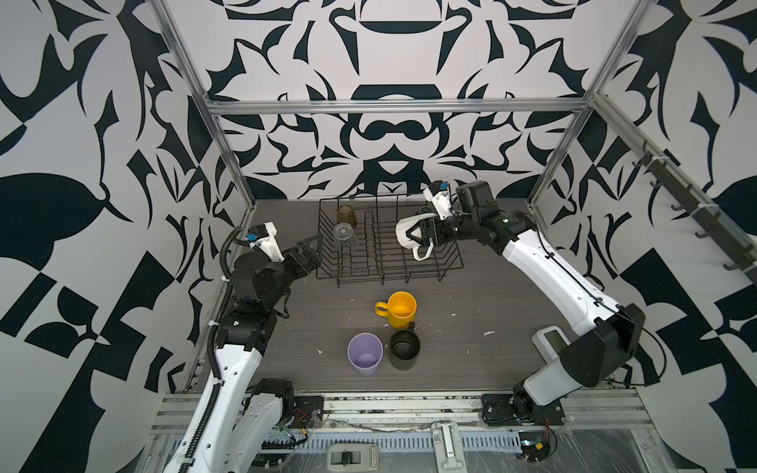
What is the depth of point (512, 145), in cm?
109.0
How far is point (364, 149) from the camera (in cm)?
110.4
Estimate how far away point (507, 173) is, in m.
1.190
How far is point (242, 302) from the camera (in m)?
0.540
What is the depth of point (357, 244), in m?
1.055
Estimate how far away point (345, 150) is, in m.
1.109
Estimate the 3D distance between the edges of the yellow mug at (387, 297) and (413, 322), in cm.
9.8
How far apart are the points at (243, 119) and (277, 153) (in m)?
0.157
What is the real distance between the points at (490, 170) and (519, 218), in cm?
68.2
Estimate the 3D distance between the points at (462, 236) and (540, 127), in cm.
64.0
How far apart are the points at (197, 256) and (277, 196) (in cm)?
41.9
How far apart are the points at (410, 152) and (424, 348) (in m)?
0.683
